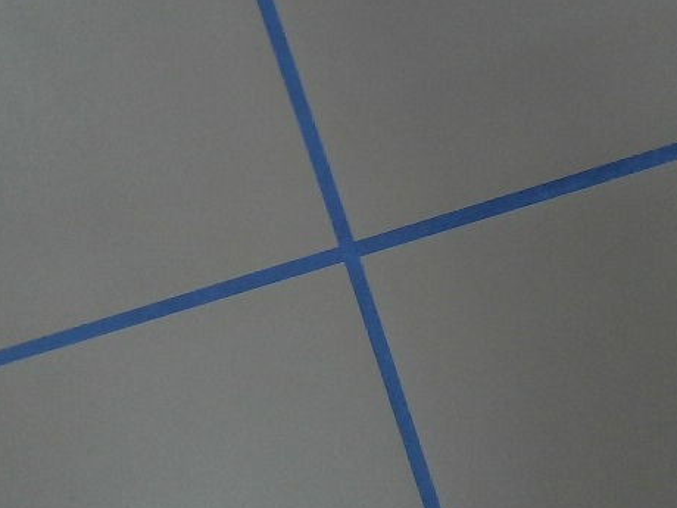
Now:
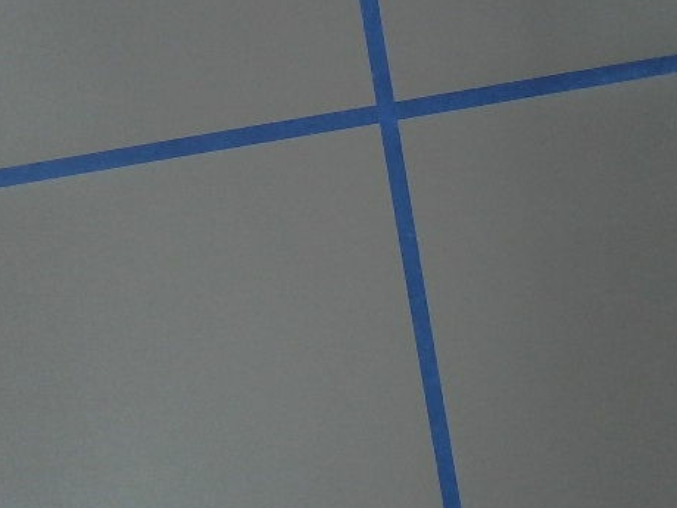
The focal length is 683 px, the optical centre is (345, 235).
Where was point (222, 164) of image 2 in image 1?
[212, 314]
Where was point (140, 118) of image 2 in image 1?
[138, 284]
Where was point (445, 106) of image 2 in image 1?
[400, 239]
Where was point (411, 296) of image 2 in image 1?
[394, 412]
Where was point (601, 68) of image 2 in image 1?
[540, 185]
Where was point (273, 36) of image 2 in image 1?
[240, 198]
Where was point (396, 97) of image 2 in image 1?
[355, 237]
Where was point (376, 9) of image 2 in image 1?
[326, 162]
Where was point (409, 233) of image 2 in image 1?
[384, 356]
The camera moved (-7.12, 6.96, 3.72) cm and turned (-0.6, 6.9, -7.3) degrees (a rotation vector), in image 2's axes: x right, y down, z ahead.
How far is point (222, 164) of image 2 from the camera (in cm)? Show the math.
In image 1: (212, 314)
Lens distortion: small
With the camera's turn undone = (212, 314) rotated by (0.6, -6.9, 7.3) degrees = (116, 286)
Disparity in y = 286 - 164 = 122 px
Pixels from centre = 286 - 235 = 51 px
Depth = (focal length · move down - pixels from centre · move ahead) / disparity = (683 · 6.96 - 51 · 3.72) / 122 = (4753.68 - 189.72) / 122 = 4563.96 / 122 = 37.4 cm
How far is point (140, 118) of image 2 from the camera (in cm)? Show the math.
In image 1: (138, 284)
Lens distortion: small
With the camera's turn undone = (138, 284) rotated by (0.6, -6.9, 7.3) degrees = (40, 246)
Disparity in y = 246 - 118 = 128 px
Pixels from centre = 246 - 235 = 11 px
Depth = (focal length · move down - pixels from centre · move ahead) / disparity = (683 · 6.96 - 11 · 3.72) / 128 = (4753.68 - 40.92) / 128 = 4712.76 / 128 = 36.8 cm
